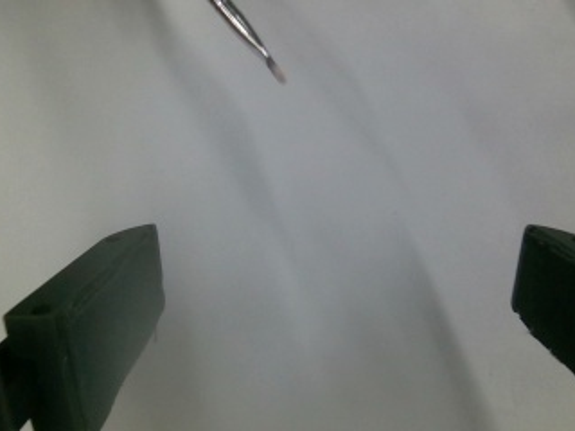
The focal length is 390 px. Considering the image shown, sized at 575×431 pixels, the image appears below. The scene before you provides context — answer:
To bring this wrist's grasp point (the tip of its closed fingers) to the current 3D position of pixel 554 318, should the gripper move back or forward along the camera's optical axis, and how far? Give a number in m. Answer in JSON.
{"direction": "back", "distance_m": 0.033}

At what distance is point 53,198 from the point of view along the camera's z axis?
0.169m

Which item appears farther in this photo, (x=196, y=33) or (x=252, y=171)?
(x=196, y=33)

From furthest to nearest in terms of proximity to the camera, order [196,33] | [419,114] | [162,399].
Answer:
1. [196,33]
2. [419,114]
3. [162,399]

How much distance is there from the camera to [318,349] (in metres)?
0.142

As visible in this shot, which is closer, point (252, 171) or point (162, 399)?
point (162, 399)

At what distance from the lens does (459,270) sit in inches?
5.66

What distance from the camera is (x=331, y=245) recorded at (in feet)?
0.498

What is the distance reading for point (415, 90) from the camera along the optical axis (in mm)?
166

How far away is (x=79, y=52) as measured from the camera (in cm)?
18.9

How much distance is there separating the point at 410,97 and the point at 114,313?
5.65 inches

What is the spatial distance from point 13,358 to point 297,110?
13.7cm

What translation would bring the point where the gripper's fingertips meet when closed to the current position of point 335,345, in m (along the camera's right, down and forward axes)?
(0.004, 0.041, 0.029)

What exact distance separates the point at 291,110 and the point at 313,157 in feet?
0.080

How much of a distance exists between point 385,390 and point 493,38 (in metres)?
0.155

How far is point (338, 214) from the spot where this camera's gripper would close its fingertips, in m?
0.044

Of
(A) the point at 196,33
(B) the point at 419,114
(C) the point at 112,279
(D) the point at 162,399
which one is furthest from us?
(A) the point at 196,33

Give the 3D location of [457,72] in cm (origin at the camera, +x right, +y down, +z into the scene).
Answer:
(7.4, -6.2, 16.6)

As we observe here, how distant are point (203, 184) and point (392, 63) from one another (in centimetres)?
9.8

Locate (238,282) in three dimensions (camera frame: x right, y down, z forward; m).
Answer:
(-0.019, 0.026, 0.152)

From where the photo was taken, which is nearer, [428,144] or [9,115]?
[428,144]

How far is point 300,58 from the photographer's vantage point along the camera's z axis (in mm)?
176

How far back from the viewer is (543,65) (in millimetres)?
163

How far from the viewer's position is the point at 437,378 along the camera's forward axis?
0.442ft

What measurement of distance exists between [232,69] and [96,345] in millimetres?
144

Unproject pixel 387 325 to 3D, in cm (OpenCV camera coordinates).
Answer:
(3.7, 4.0, 14.1)

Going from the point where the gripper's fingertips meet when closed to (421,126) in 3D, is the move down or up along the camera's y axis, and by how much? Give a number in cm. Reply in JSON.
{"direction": "up", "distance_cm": 4.4}
